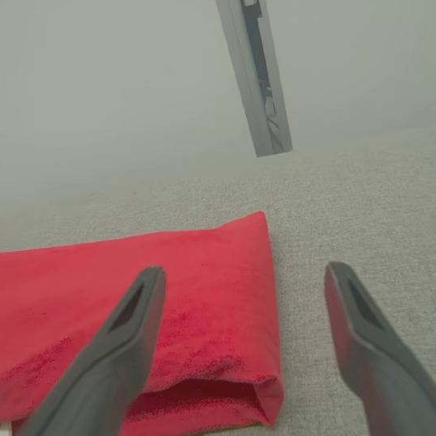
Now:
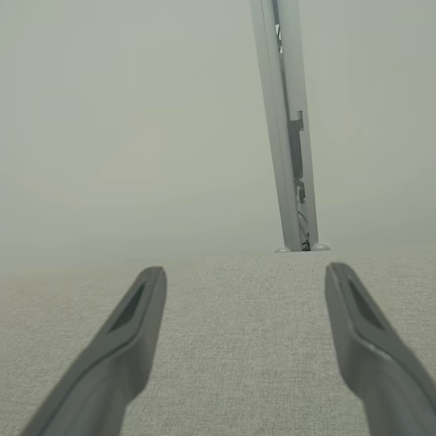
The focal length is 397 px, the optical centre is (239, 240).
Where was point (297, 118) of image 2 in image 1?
[253, 2]
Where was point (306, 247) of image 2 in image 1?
[281, 155]
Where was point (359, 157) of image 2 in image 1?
[329, 42]
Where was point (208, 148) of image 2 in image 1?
[157, 52]
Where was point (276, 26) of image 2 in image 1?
out of view
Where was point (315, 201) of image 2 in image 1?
[285, 101]
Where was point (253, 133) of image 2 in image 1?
[206, 27]
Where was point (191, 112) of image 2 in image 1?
[130, 9]
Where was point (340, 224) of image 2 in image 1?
[315, 125]
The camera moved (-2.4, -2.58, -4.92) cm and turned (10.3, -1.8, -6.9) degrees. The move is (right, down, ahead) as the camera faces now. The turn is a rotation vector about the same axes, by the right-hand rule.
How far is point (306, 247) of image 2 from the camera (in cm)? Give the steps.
Same point in image 1: (281, 155)
Lens distortion: small
Without the rotation = (281, 155) rotated by (-10.3, 1.8, 6.9) degrees = (298, 234)
Parallax in y = 234 - 247 = -13 px
Pixels from centre = 234 - 240 = -6 px
Depth = (focal length * move down - pixels from centre * move ahead) / parallax = (397 * (-2.58) - (-6) * (-4.92)) / (-13) = (-1024.26 - 29.52) / (-13) = -1053.78 / (-13) = 81.1 cm
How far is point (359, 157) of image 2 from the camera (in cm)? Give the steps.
Same point in image 1: (329, 42)
Lens distortion: small
Without the rotation = (329, 42) rotated by (-10.3, 1.8, 6.9) degrees = (354, 135)
Parallax in y = 135 - 157 = -22 px
Pixels from centre = 135 - 240 = -105 px
Depth = (focal length * move down - pixels from centre * move ahead) / parallax = (397 * (-2.58) - (-105) * (-4.92)) / (-22) = (-1024.26 - 516.6) / (-22) = -1540.86 / (-22) = 70.0 cm
